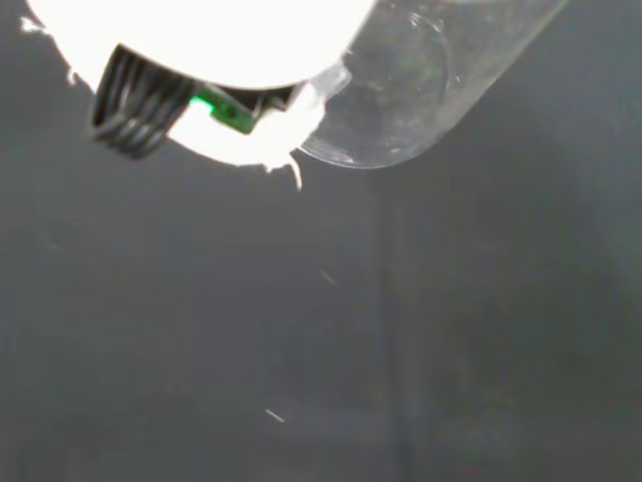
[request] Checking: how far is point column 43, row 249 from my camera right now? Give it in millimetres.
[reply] 256 millimetres
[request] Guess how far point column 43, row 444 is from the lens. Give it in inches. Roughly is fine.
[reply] 9 inches
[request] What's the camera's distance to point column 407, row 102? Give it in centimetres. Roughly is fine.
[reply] 35 centimetres
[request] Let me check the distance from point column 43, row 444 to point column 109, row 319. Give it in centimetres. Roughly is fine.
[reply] 5 centimetres
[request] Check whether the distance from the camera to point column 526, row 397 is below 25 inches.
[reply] yep
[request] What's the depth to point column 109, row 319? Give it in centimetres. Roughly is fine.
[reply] 25 centimetres
